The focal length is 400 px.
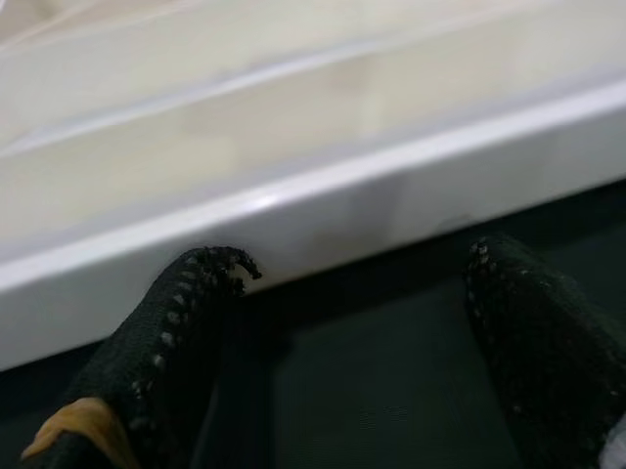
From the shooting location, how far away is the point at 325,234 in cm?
8.9

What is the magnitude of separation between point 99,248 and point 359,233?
0.055 m

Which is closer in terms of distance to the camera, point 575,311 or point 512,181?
point 575,311

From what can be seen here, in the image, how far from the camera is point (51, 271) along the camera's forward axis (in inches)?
3.02

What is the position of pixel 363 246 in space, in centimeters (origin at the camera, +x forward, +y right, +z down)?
(9.8, 1.3, 0.5)

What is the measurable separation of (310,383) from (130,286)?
0.165 ft

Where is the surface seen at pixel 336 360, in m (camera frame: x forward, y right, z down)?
(0.103, 0.006, 0.034)

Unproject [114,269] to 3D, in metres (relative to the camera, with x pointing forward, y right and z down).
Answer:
(0.081, -0.041, 0.008)

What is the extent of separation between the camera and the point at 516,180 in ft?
0.305

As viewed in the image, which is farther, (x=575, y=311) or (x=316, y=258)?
(x=316, y=258)

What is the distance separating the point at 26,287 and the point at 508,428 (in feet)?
0.324

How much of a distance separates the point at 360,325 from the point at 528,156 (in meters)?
0.057

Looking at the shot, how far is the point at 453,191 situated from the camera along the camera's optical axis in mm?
90

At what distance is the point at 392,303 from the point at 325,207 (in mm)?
35

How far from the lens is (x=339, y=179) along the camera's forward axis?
8.4 cm

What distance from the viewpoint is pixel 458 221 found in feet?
0.326

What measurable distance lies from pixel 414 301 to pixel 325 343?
26mm

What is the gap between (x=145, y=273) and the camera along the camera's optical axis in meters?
0.087

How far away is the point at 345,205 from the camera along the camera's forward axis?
0.281 feet

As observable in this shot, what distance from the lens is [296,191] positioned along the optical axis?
84mm
